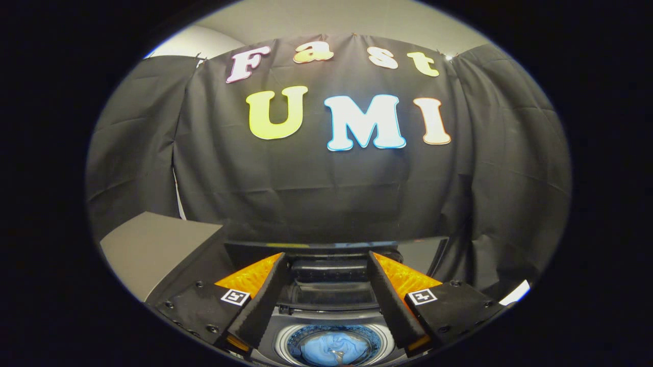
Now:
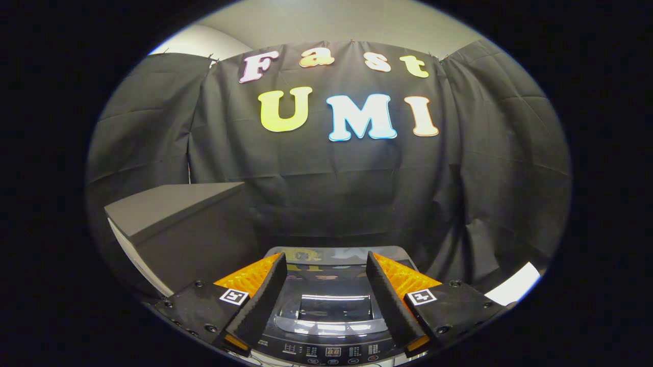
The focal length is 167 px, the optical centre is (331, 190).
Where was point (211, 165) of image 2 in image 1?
[198, 178]
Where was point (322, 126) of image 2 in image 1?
[319, 132]
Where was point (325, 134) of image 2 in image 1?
[323, 143]
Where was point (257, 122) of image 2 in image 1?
[245, 128]
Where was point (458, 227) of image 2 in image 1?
[463, 241]
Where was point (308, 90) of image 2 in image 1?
[303, 90]
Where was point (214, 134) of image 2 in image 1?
[200, 143]
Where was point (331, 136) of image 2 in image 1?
[330, 145]
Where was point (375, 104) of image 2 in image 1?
[380, 107]
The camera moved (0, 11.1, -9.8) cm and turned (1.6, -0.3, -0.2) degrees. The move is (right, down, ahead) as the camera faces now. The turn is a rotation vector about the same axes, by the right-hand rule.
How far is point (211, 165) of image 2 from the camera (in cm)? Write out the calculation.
Match in image 1: (198, 178)
Lens distortion: too large to triangulate
Depth by eye ≈ 79.6 cm
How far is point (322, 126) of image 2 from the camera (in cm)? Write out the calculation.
Match in image 1: (319, 132)
Lens distortion: too large to triangulate
Depth by eye ≈ 82.4 cm
